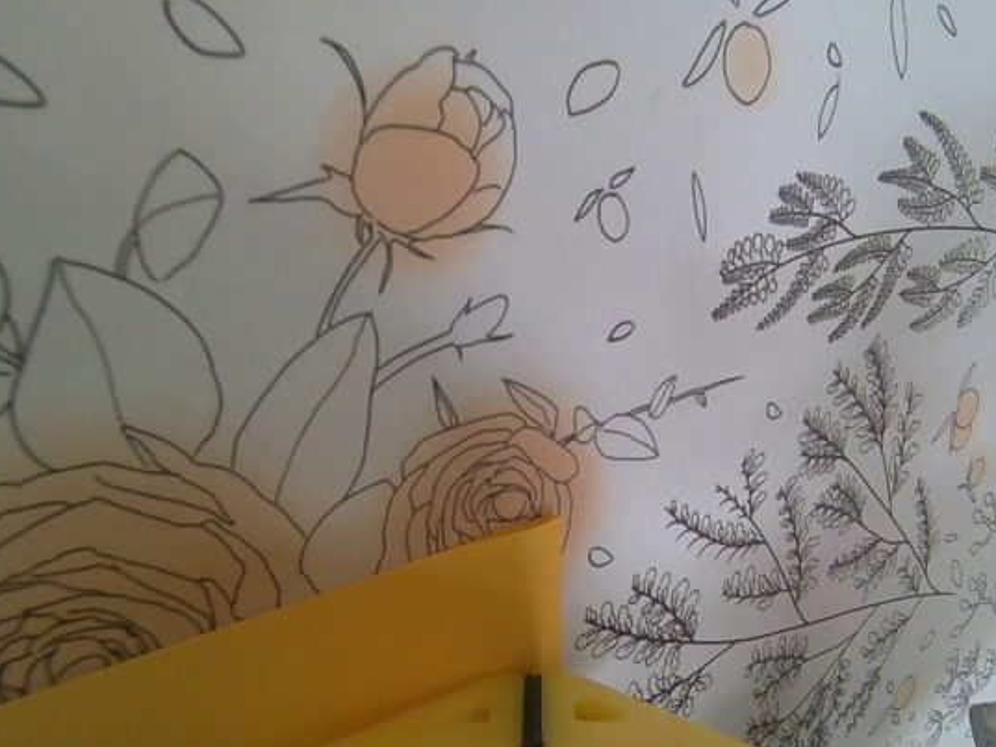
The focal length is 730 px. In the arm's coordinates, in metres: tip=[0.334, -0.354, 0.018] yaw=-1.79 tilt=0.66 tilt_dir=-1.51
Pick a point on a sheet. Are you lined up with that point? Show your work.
Sheet: at (290, 681)
Where the gripper would land if it went straight down: (524, 700)
Error right in the image: about -0.030 m
Error up in the image: about 0.016 m
Image right, in the arm's axes = (cos(yaw), sin(yaw)) = (cos(-1.79), sin(-1.79)) = (-0.217, -0.976)
Image up, in the arm's axes = (-sin(yaw), cos(yaw)) = (0.976, -0.217)
Move = error right * image right + error up * image up = -0.030 * (-0.217, -0.976) + 0.016 * (0.976, -0.217) = (0.022, 0.026) m
Goal = tip + move = (0.334, -0.354) + (0.022, 0.026) = (0.356, -0.328) m
Distance to move = sqrt(0.022^2 + 0.026^2) = 0.034 m
Lined up (within 0.02 m)? 0.034 >= 0.02, so no
